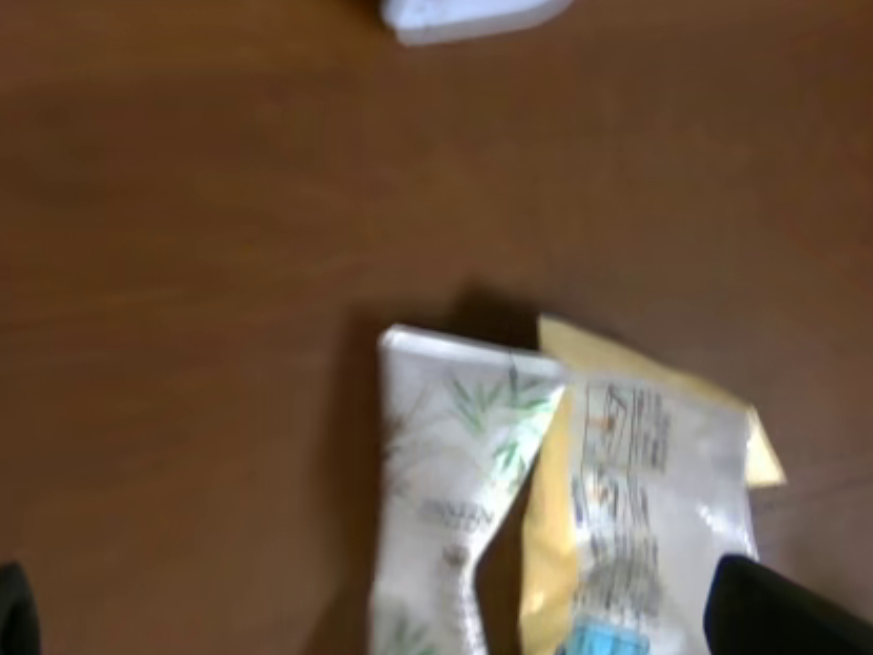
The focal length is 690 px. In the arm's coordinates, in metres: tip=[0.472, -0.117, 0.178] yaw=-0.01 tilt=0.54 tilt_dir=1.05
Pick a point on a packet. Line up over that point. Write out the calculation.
Packet: at (470, 392)
Going straight down, the gripper lands at: (241, 440)
Gap right in the picture ≈ 0.089 m
Gap up in the picture ≈ 0.020 m
Picture right, in the arm's axes = (cos(yaw), sin(yaw)) = (cos(-0.01), sin(-0.01)) = (1.000, -0.010)
Picture up, in the arm's axes = (-sin(yaw), cos(yaw)) = (0.010, 1.000)
Move = gap right * picture right + gap up * picture up = 0.089 * (1.000, -0.010) + 0.020 * (0.010, 1.000) = (0.089, 0.019) m
New position = tip + move = (0.472, -0.117) + (0.089, 0.019) = (0.561, -0.098) m
Distance to move = sqrt(0.089^2 + 0.019^2) = 0.091 m
Lined up before the move (within 0.02 m)? 0.091 >= 0.02, so no
